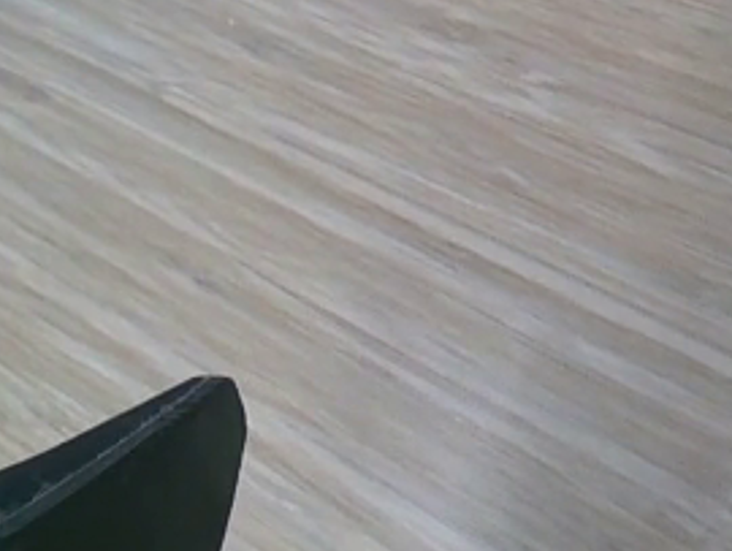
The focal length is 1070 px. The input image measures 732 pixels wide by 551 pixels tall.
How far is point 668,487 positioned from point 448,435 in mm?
51

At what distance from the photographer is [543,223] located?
0.237 metres

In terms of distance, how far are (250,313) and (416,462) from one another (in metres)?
0.061

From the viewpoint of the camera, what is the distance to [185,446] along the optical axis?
0.444 feet

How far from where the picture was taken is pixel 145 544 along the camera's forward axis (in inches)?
4.86

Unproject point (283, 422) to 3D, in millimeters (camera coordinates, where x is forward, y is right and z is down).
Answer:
(260, -19, 35)

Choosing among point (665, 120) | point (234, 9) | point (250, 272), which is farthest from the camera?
point (234, 9)

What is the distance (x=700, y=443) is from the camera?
20.7 centimetres

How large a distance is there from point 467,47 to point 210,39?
0.079 m

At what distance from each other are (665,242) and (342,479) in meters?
0.091

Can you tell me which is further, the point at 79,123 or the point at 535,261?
the point at 79,123

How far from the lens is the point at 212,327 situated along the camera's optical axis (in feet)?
0.909

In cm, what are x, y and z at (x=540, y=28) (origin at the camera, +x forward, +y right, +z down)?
(25.0, 4.2, -5.9)

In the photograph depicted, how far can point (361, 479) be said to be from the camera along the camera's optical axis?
0.804ft

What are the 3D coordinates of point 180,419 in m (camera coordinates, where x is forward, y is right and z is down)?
(0.134, -0.022, 0.017)

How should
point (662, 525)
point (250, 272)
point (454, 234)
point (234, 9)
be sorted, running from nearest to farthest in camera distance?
point (662, 525), point (454, 234), point (250, 272), point (234, 9)

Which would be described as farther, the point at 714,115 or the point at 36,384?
the point at 36,384

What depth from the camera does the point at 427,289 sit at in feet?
0.815

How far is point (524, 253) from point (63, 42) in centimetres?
16.6

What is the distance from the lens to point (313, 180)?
0.272 metres

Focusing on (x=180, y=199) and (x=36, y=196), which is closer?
(x=180, y=199)

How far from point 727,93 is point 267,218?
0.119m

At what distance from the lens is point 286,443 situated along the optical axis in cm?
25.8
